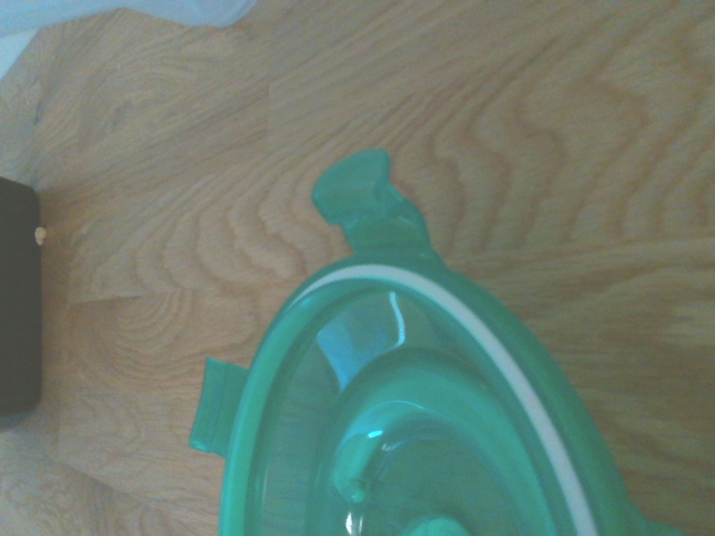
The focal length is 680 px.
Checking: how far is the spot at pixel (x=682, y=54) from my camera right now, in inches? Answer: The spot at pixel (x=682, y=54) lies at roughly 5.7 in from the camera.
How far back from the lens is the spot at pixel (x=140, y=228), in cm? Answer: From the lens, the spot at pixel (x=140, y=228) is about 37.2 cm away.
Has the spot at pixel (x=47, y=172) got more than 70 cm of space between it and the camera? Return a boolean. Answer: False
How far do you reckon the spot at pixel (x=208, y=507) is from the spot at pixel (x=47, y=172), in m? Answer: The actual distance between the spot at pixel (x=208, y=507) and the spot at pixel (x=47, y=172) is close to 0.333 m.
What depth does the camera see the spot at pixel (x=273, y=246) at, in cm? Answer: Along the camera's viewing axis, the spot at pixel (x=273, y=246) is 26.7 cm out.
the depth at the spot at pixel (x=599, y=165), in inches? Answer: The distance from the camera to the spot at pixel (x=599, y=165) is 6.3 in.
